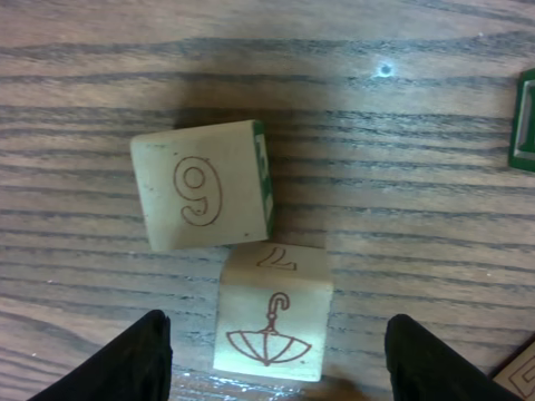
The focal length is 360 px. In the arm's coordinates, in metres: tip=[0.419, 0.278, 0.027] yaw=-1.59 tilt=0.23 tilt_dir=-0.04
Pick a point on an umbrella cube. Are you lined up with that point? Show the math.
Umbrella cube: at (271, 324)
Where the gripper would land: (286, 327)
Gap right in the image ~ -0.005 m
Gap up in the image ~ 0.001 m
Image right, in the arm's axes = (cos(yaw), sin(yaw)) = (cos(-1.59), sin(-1.59)) = (-0.019, -1.000)
Image up, in the arm's axes = (-sin(yaw), cos(yaw)) = (1.000, -0.019)
Move = gap right * image right + gap up * image up = -0.005 * (-0.019, -1.000) + 0.001 * (1.000, -0.019) = (0.001, 0.005) m
Target = tip + move = (0.419, 0.278) + (0.001, 0.005) = (0.420, 0.283) m
Length of the move = sqrt(0.001**2 + 0.005**2) = 0.005 m
Lined up (within 0.02 m)? 0.005 < 0.02, so yes
